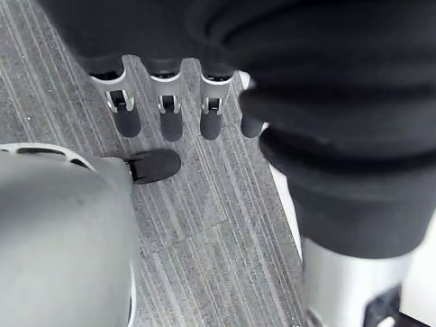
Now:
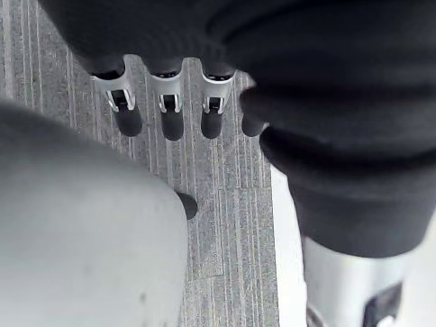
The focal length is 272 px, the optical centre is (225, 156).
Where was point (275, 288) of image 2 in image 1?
[285, 219]
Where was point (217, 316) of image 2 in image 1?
[234, 259]
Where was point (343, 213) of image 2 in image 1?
on the gripper
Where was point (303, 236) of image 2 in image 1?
on the gripper
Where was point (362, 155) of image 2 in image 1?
on the gripper
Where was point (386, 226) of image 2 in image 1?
on the gripper
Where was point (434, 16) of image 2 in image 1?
on the gripper
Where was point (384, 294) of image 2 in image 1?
on the gripper
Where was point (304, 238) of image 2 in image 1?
on the gripper
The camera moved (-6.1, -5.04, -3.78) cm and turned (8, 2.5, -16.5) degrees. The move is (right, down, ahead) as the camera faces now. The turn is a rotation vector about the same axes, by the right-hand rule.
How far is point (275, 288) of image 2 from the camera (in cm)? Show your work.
Same point in image 1: (285, 219)
Lens distortion: small
Without the rotation = (285, 219) rotated by (-8, -2.5, 16.5) degrees = (249, 273)
Parallax in x = 249 - 275 = -26 px
Pixels from centre = 249 - 225 = 24 px
Depth = (focal length · move right - pixels from centre · move ahead) / parallax = (272 · (-6.1) - 24 · (-3.78)) / (-26) = (-1659.2 - (-90.72)) / (-26) = -1568.48 / (-26) = 60.3 cm
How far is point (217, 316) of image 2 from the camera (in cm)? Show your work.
Same point in image 1: (234, 259)
Lens distortion: small
Without the rotation = (234, 259) rotated by (-8, -2.5, 16.5) degrees = (185, 301)
Parallax in x = 185 - 217 = -32 px
Pixels from centre = 185 - 225 = -40 px
Depth = (focal length · move right - pixels from centre · move ahead) / parallax = (272 · (-6.1) - (-40) · (-3.78)) / (-32) = (-1659.2 - 151.2) / (-32) = -1810.4 / (-32) = 56.6 cm
